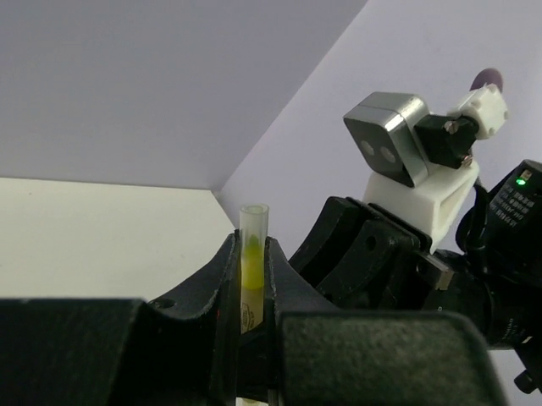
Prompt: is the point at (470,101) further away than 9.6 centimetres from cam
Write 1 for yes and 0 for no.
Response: 1

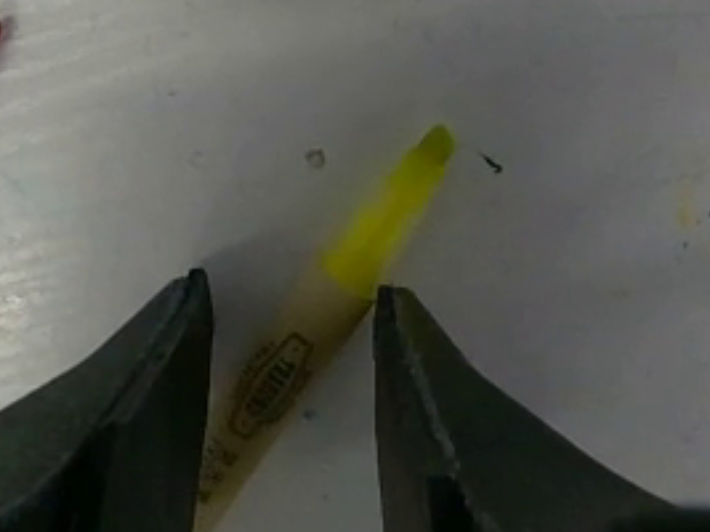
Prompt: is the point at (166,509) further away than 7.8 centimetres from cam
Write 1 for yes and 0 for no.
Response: 1

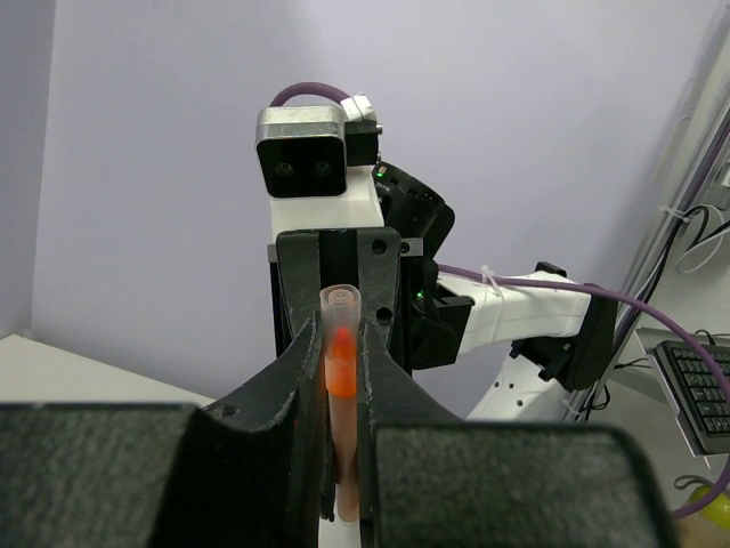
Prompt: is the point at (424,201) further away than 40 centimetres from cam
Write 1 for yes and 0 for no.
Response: 0

